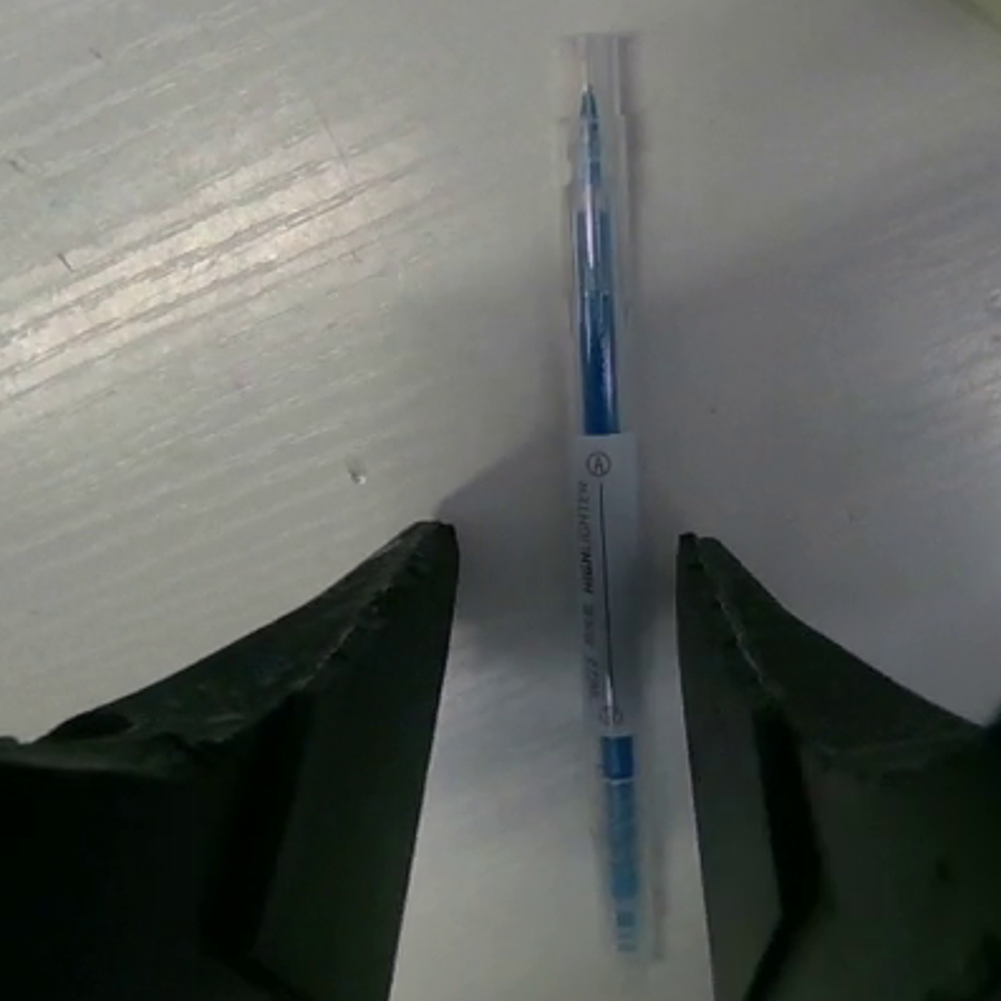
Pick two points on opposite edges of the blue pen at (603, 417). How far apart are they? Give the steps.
True size ≈ 15.0 cm
Opposite edges: (591, 36), (620, 951)
Size in pixels = √((620 − 591)² + (951 − 36)²) = 915 px
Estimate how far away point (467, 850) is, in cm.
16.7
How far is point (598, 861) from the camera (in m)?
0.17
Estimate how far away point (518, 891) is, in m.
0.17
